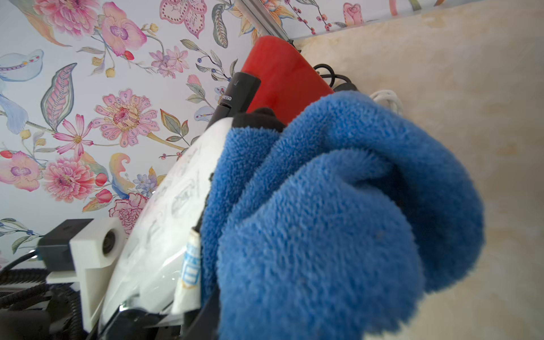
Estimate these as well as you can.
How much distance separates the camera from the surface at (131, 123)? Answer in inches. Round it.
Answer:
22in
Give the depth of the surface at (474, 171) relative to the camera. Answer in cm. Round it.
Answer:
20cm
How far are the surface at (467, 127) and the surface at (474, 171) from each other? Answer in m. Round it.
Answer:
0.05m
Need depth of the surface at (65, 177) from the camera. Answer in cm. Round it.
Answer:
52cm
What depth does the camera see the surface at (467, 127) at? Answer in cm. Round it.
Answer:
22cm
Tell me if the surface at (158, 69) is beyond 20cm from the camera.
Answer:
yes
